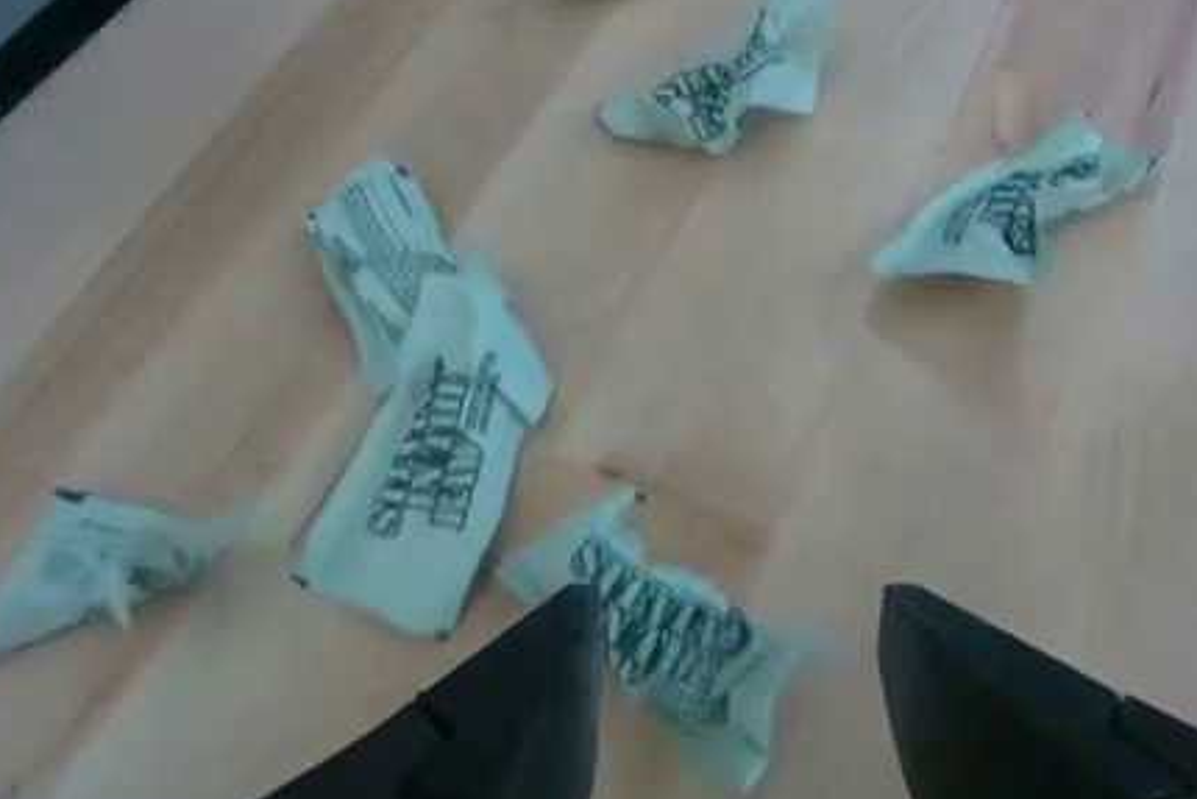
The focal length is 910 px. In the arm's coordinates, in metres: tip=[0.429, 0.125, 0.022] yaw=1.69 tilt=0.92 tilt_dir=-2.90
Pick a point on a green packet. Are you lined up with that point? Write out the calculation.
Green packet: pixel (666, 630)
Going straight down, the gripper lands at: (774, 683)
Gap right in the picture ≈ -0.015 m
Gap up in the picture ≈ 0.010 m
Picture right, in the arm's axes = (cos(yaw), sin(yaw)) = (cos(1.69), sin(1.69)) = (-0.119, 0.993)
Picture up, in the arm's axes = (-sin(yaw), cos(yaw)) = (-0.993, -0.119)
Move = gap right × picture right + gap up × picture up = -0.015 × (-0.119, 0.993) + 0.010 × (-0.993, -0.119) = (-0.008, -0.016) m
New position = tip + move = (0.429, 0.125) + (-0.008, -0.016) = (0.421, 0.109) m
Length of the move = √((-0.008)² + (-0.016)²) = 0.018 m
Lined up (within 0.02 m)? 0.018 < 0.02, so yes
